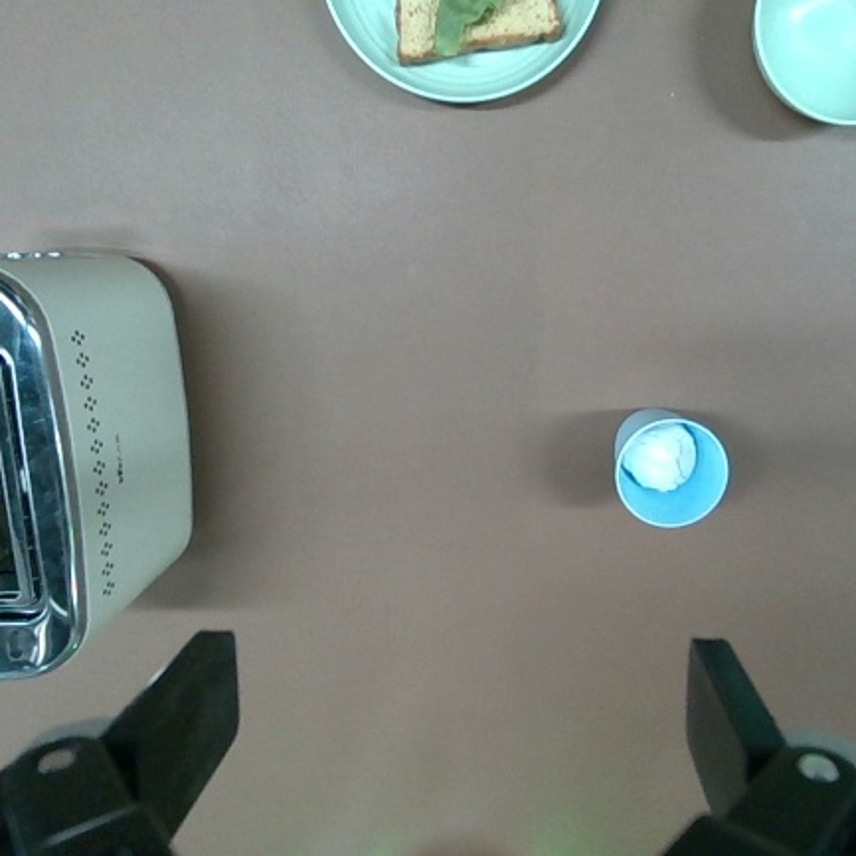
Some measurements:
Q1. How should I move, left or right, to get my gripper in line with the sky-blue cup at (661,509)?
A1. right

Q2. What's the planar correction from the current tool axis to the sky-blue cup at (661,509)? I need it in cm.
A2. right by 11.6 cm, down by 5.6 cm

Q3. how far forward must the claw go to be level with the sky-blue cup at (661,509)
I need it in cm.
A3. 38.1 cm

